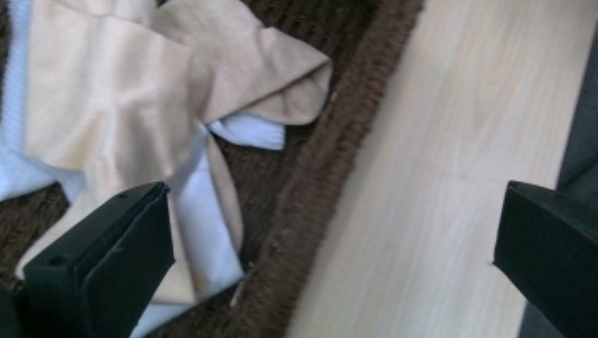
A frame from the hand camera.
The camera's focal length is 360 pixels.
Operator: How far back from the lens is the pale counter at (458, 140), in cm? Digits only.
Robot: 26.6
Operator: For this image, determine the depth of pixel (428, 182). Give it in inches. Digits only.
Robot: 10.1
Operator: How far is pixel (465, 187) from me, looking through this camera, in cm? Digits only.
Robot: 25.9
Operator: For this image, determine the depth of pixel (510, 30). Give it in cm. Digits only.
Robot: 29.3
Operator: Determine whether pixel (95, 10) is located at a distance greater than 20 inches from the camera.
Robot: No.
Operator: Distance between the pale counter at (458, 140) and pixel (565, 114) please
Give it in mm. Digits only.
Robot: 97
